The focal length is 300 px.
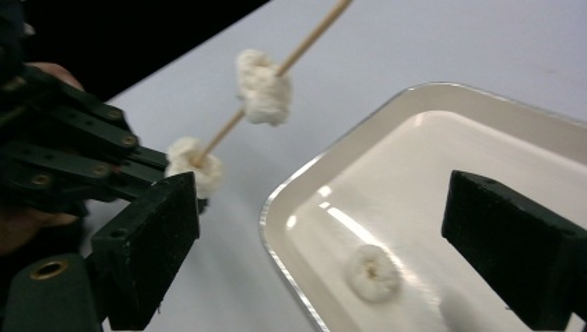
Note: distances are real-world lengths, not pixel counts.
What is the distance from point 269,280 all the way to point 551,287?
0.417 ft

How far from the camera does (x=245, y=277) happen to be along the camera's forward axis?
16.9cm

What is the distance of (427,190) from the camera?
16.3 cm

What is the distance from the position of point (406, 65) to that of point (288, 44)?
148 mm

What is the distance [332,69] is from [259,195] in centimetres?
14.2

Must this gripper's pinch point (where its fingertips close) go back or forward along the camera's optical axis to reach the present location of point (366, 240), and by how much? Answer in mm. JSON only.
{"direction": "forward", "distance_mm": 44}

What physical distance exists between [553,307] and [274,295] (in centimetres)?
12.0

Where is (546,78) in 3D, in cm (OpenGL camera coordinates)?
(15.7, 5.4, -18.5)

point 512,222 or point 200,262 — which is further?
point 200,262

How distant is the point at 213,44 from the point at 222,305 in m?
0.37

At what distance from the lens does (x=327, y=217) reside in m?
0.17

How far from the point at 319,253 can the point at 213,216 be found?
84 millimetres

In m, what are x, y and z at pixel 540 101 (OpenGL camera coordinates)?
(0.145, 0.038, -0.175)

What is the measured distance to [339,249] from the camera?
159mm

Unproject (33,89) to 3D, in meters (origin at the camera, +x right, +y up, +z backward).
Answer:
(-0.127, 0.037, -0.146)

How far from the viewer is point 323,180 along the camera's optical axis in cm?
18.7

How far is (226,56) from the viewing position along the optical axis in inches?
15.11

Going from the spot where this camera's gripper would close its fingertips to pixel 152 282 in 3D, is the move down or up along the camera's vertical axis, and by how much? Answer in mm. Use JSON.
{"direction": "down", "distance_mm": 20}

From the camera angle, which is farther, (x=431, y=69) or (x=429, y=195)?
(x=431, y=69)

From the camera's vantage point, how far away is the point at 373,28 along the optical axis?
11.82 inches

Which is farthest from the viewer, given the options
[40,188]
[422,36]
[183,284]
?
[422,36]

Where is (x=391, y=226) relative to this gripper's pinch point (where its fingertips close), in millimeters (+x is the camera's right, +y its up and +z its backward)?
(42, -25, -44)

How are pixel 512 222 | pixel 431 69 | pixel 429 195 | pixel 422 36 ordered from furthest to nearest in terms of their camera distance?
pixel 422 36 > pixel 431 69 > pixel 429 195 > pixel 512 222

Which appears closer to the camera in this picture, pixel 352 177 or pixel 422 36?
pixel 352 177

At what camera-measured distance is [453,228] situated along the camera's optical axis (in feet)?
0.31

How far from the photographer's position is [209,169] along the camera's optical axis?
12.8 cm

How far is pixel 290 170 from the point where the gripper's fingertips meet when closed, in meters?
0.10
